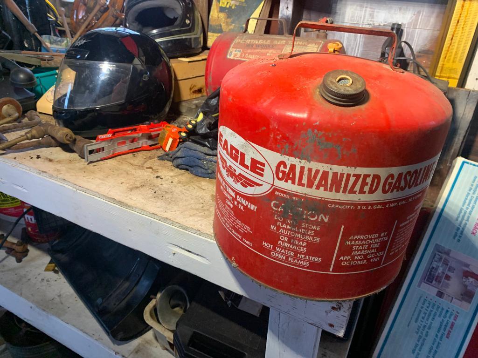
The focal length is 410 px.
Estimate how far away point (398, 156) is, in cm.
47.6
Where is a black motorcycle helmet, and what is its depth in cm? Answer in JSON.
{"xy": [112, 82], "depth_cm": 96.4}
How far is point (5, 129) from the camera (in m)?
0.955
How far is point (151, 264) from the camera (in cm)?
99.0
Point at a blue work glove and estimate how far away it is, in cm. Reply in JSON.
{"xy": [193, 159], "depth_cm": 85.8}
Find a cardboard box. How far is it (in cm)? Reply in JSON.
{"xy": [189, 77], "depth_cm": 123.2}
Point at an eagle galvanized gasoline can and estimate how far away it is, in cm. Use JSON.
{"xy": [324, 168], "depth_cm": 47.8}
